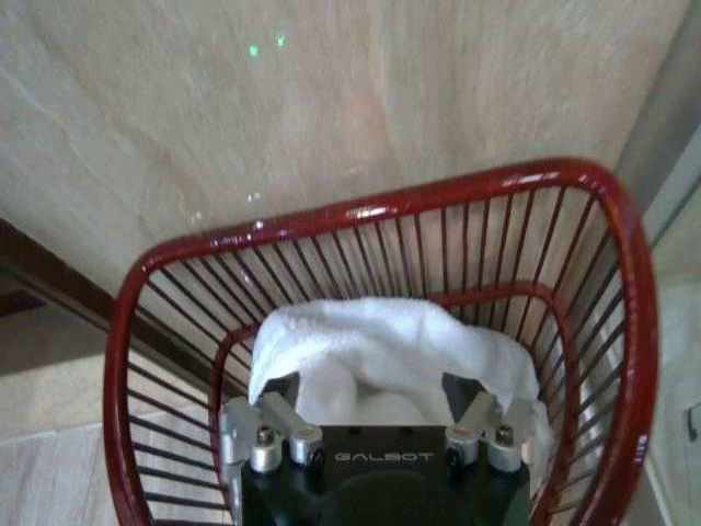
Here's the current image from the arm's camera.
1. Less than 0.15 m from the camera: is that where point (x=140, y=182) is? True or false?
false
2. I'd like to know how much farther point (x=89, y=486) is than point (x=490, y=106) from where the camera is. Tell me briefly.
Roughly 0.537 m farther from the camera.
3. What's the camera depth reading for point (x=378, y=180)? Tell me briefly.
0.273 m, roughly.
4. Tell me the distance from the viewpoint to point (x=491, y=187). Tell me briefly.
Looks like 0.262 m.
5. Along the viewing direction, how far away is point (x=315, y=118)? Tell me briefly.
It's about 0.236 m away.
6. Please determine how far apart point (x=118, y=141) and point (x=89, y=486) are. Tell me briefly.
The distance is about 0.790 m.
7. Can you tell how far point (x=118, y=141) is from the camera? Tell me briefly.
It's 0.246 m away.
